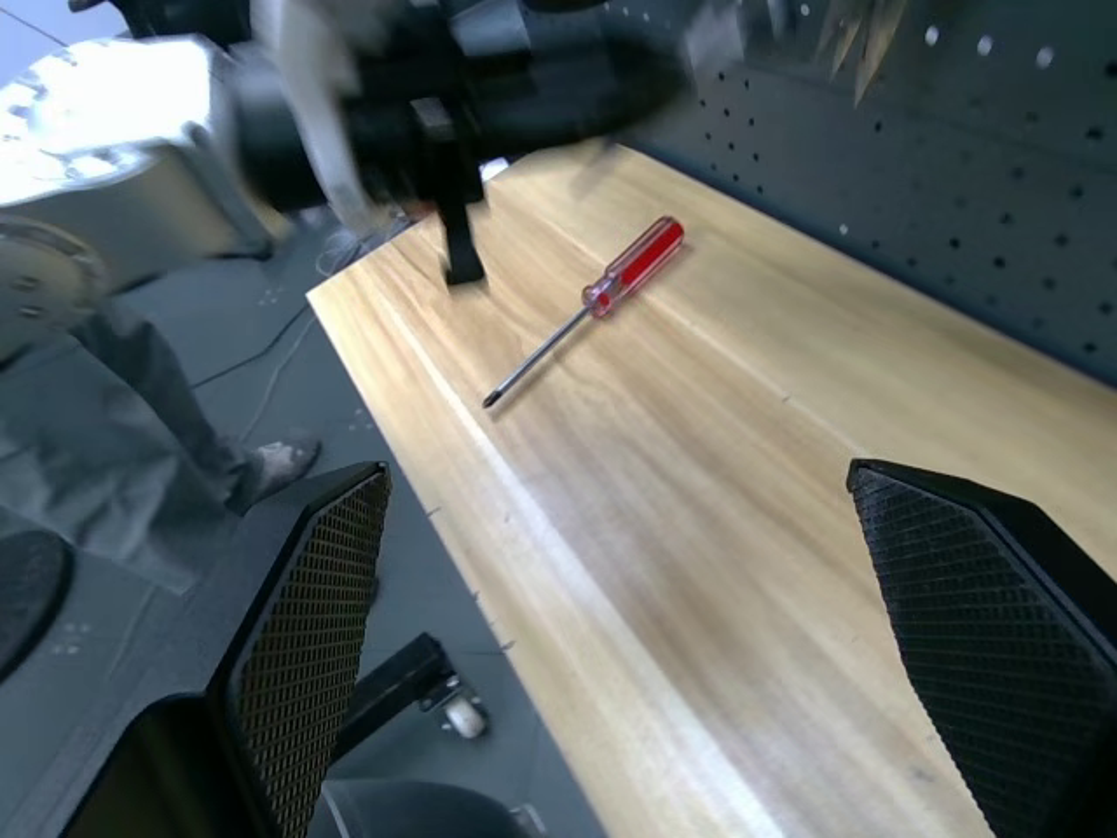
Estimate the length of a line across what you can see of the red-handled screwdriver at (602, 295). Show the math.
Physical size ≈ 17.7 cm
Edges: (484, 406), (680, 224)
Apparent size = √((680 − 484)² + (406 − 224)²) = 267 px
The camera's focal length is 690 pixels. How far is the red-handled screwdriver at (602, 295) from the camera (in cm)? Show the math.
Distance from the camera = focal length × physical size / apparent size = 690 × 17.7 / 267 = 45.7 cm
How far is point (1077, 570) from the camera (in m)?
0.07
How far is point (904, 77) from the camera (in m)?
0.31
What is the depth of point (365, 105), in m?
0.19
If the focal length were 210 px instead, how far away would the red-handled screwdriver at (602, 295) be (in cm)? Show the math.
Distance from the camera = focal length × physical size / apparent size = 210 × 17.7 / 267 = 13.9 cm
